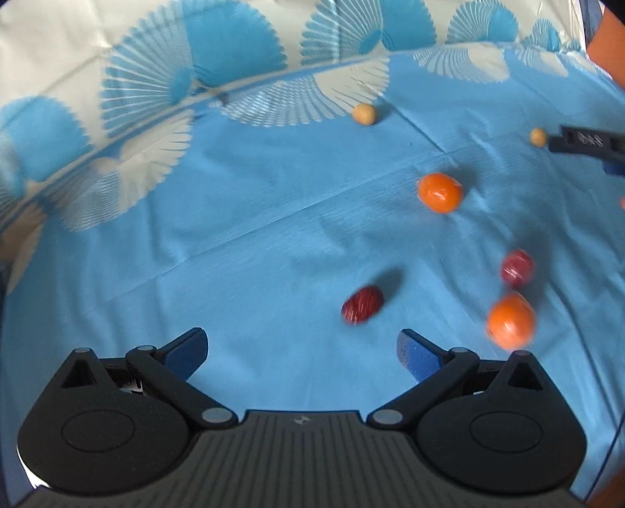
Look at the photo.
Q: how far is it pixel (x=512, y=214) to pixel (x=151, y=455)
(Unit: metres)
A: 0.306 metres
Q: How far is pixel (x=441, y=179) from me, looking through this camera (metres)?
A: 0.224 metres
Q: Tell me the distance from the viewpoint to pixel (x=147, y=135). (Unit: metres)
A: 0.338 metres
Q: Ranking pixel (x=390, y=80) and pixel (x=395, y=311) by distance from the camera, which comes out farther?
A: pixel (x=390, y=80)
Q: how far past pixel (x=151, y=455) is pixel (x=447, y=192), depth-wise
(Unit: metres)
A: 0.178 metres
